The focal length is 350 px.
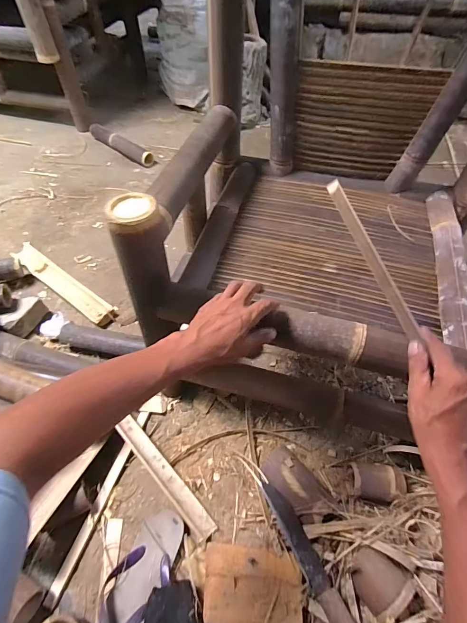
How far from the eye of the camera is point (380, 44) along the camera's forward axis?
5.765 ft

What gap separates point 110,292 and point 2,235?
1.686 feet

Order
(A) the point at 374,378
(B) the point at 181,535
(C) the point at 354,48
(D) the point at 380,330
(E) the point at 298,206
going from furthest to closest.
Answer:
(C) the point at 354,48 > (A) the point at 374,378 > (E) the point at 298,206 > (B) the point at 181,535 > (D) the point at 380,330

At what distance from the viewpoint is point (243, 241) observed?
2.219 ft

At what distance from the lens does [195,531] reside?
0.622m

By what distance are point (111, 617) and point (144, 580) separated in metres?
0.068

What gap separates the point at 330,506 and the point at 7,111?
93.84 inches

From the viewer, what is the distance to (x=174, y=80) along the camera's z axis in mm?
1770

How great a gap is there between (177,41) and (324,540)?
200.6 centimetres

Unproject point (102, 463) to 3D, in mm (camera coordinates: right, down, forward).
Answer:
(-273, 315, 699)

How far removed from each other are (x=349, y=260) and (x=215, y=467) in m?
0.502

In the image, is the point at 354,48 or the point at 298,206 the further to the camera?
the point at 354,48

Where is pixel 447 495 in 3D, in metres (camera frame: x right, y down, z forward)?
(0.224, 0.193, 0.368)

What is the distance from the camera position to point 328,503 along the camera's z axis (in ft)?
2.086

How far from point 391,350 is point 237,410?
0.397 m

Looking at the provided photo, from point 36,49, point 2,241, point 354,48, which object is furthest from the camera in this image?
point 354,48

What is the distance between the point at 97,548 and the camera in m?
0.612

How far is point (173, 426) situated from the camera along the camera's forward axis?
0.788 meters

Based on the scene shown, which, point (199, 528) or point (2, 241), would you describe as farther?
point (2, 241)

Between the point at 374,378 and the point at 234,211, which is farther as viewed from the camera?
the point at 374,378

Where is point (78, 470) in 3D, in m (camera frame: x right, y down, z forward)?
(-0.305, 0.315, 0.662)

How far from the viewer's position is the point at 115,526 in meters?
0.639

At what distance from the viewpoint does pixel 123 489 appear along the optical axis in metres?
0.688
